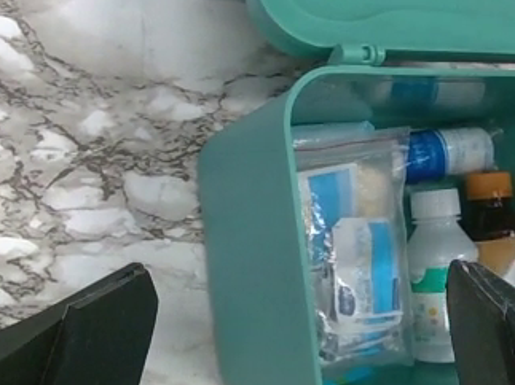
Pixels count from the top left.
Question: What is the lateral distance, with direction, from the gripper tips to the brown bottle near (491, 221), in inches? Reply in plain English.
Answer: The left/right displacement of the brown bottle near (491, 221) relative to the tool tip is 4.3 in to the right.

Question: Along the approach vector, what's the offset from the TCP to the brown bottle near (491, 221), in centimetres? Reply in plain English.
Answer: The axial distance from the jaws to the brown bottle near (491, 221) is 15.4 cm.

